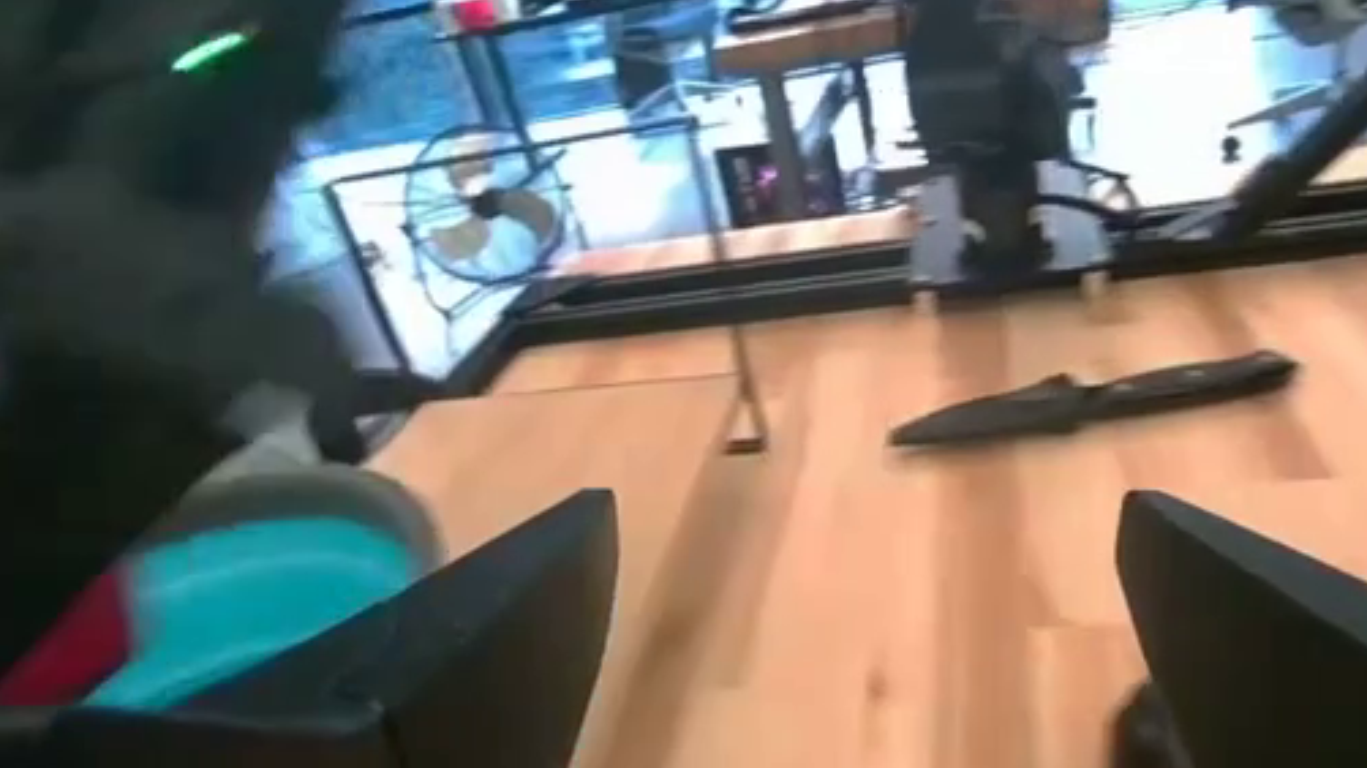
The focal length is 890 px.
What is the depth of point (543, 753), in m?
0.08
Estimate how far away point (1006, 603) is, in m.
0.35
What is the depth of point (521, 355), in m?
0.66
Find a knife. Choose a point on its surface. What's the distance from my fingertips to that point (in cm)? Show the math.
Where the fingertips would meet: pixel (885, 531), depth ≈ 11.0 cm
Knife: pixel (1055, 407), depth ≈ 44.3 cm
Ahead = object depth − fingertip depth = 44.3 − 11.0 = 33.3 cm
Right of the fingertips ≈ 11.6 cm
Down from the fingertips ≈ -0.4 cm
Straight-line distance = √(ahead² + right² + down²) = √(33.3² + 11.6² + (-0.4)²) = 35.3 cm
